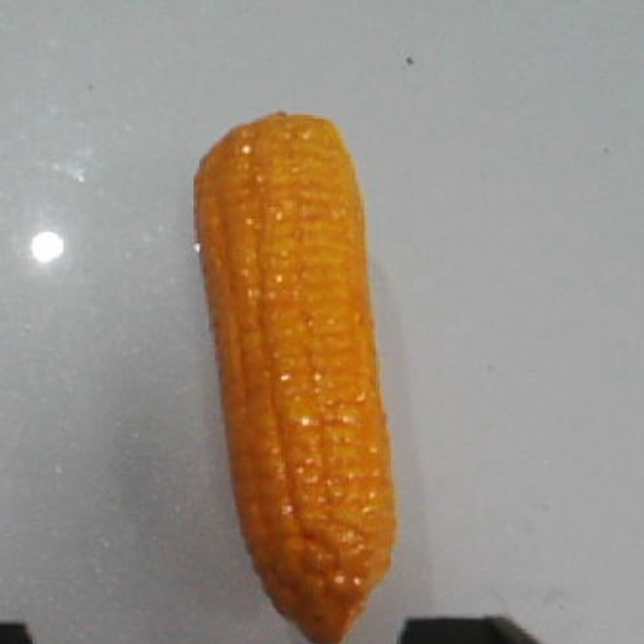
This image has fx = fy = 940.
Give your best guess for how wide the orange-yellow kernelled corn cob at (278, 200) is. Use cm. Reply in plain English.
Edge to edge, the orange-yellow kernelled corn cob at (278, 200) spans 3.6 centimeters.
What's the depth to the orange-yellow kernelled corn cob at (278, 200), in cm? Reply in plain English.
The distance from the camera to the orange-yellow kernelled corn cob at (278, 200) is 22.7 centimeters.
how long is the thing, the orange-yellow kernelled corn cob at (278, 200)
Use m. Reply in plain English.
From one end to the other, the orange-yellow kernelled corn cob at (278, 200) is roughly 0.130 meters.
